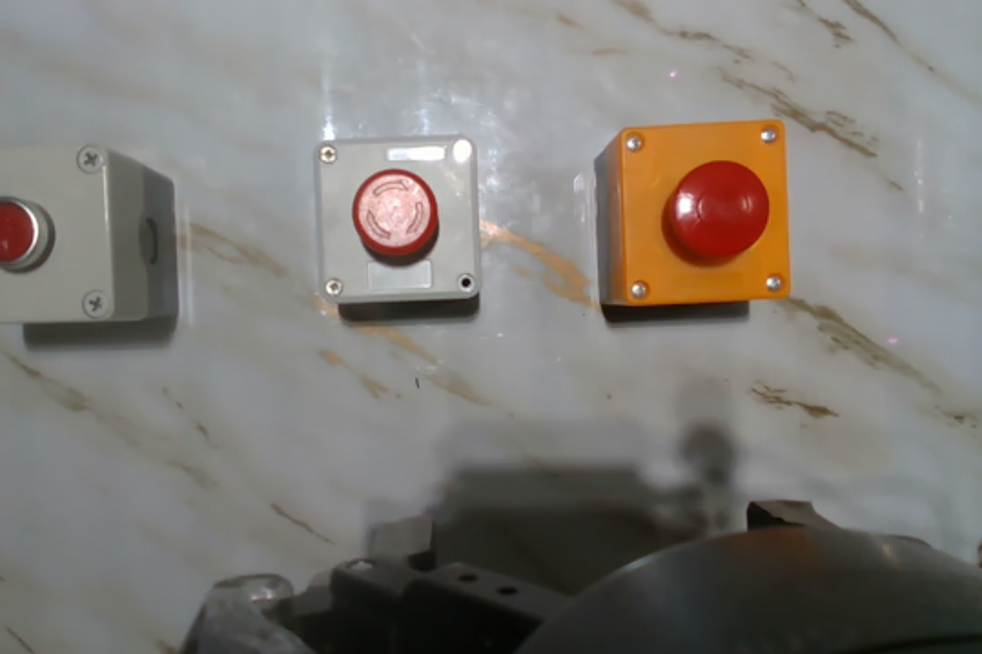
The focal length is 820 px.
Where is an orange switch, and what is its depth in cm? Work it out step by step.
Pixel: (695, 217)
Edge pixels: (598, 218), (788, 209)
Apparent size = sqrt((788 - 598)**2 + (218 - 209)**2) = 190 px
Real size ~ 8.5 cm
Depth = focal length * real size / apparent size = 820 * 8.5 / 190 = 36.7 cm
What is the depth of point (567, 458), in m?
0.429
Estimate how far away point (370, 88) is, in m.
0.424
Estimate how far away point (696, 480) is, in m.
0.429
